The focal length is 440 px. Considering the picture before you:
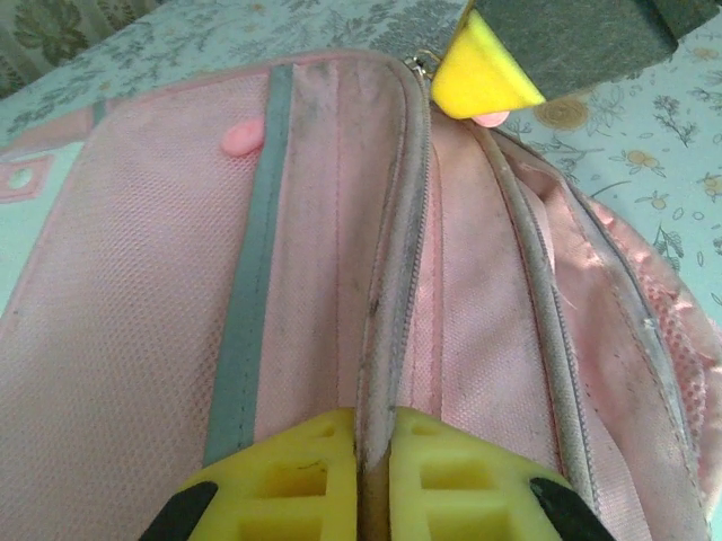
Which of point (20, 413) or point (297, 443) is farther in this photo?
point (20, 413)

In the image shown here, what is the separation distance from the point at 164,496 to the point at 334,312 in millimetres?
56

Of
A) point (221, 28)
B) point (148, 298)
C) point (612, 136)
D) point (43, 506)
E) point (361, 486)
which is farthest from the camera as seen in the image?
point (221, 28)

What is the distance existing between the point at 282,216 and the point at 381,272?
5.6 centimetres

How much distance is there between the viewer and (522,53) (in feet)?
0.410

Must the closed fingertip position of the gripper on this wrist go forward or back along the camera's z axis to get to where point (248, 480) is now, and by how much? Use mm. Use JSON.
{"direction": "back", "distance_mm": 27}

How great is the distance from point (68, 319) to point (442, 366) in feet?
0.345

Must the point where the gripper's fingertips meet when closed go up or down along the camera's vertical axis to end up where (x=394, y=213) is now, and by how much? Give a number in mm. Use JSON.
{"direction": "up", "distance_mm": 47}

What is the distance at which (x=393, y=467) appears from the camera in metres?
0.068

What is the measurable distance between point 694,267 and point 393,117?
22.2 cm

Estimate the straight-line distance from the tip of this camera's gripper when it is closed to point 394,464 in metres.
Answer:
0.026

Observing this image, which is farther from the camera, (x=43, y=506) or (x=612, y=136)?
(x=612, y=136)

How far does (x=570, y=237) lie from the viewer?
0.152 m

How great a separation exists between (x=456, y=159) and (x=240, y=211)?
0.072 meters

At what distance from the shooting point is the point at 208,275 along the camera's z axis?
0.125m

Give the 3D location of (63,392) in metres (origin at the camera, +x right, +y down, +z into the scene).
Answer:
(-0.077, 0.031, 0.111)

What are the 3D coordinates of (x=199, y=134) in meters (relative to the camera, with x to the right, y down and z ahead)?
(-0.062, -0.051, 0.162)

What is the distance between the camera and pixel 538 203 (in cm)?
15.3

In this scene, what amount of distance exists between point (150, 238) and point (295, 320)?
2.32 inches

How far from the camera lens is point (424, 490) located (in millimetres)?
61

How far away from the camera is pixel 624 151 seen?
0.305 meters

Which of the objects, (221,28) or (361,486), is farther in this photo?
(221,28)

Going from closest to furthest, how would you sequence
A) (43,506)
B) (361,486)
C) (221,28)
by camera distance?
1. (361,486)
2. (43,506)
3. (221,28)

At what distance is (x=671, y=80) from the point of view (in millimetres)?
339

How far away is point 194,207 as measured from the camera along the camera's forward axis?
14.1cm

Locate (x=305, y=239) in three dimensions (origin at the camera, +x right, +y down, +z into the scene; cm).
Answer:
(-1.7, -0.9, 12.6)

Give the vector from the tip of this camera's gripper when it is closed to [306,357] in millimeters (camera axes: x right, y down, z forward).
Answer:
(-16, -14, 10)
